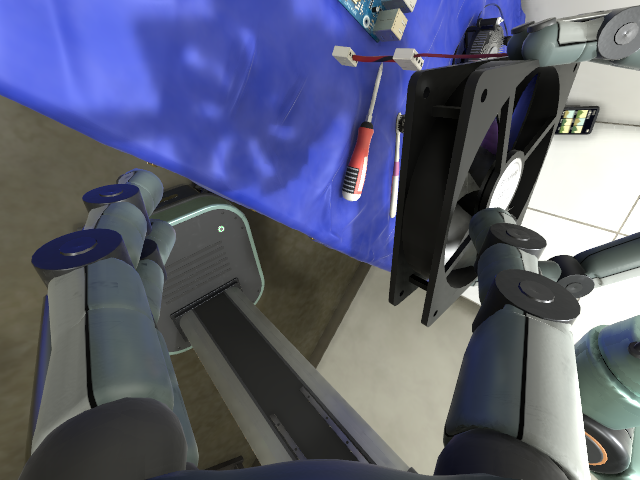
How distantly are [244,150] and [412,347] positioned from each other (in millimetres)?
1605

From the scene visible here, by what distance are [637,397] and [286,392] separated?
0.58 m

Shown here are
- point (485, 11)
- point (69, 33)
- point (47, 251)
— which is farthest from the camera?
point (485, 11)

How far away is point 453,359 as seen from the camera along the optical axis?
1.48 metres

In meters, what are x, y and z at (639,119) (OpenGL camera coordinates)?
(0.743, 0.280, -0.669)

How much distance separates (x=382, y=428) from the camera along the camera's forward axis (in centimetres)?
160.0

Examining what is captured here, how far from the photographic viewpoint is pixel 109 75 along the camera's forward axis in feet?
0.69

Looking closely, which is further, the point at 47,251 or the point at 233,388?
the point at 233,388

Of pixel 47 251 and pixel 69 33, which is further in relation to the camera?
pixel 69 33

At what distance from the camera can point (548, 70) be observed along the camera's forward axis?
136mm

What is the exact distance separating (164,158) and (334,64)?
0.22 metres

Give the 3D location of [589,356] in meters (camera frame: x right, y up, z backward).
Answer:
(0.258, -0.112, -0.276)

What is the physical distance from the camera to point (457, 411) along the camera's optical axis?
5.6 cm

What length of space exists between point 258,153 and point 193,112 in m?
0.07

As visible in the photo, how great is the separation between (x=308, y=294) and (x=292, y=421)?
43.36 inches

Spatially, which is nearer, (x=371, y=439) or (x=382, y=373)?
(x=371, y=439)

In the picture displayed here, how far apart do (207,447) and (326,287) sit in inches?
44.41

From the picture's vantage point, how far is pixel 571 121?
0.73 m

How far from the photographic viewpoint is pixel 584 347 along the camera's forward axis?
0.28m

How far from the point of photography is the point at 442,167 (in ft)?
0.38

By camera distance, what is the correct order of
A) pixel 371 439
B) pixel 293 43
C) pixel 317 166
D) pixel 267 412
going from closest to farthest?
pixel 293 43 → pixel 317 166 → pixel 371 439 → pixel 267 412

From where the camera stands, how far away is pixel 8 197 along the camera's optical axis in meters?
0.72

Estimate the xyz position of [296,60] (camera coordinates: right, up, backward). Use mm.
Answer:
(-25, 188, -302)
